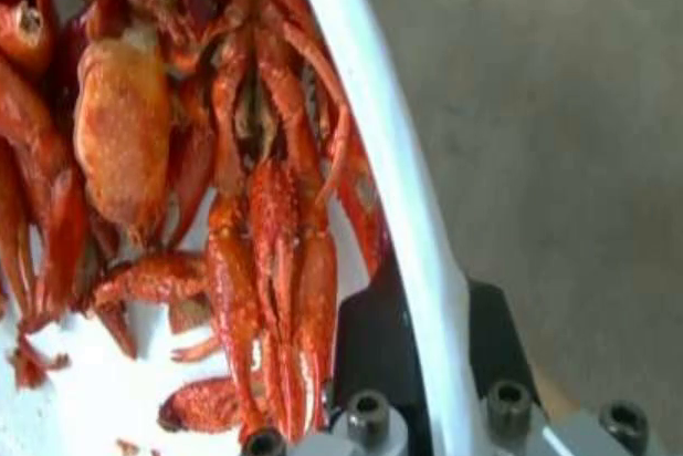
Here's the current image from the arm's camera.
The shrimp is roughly 0.022 m across.
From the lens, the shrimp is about 0.131 m away.
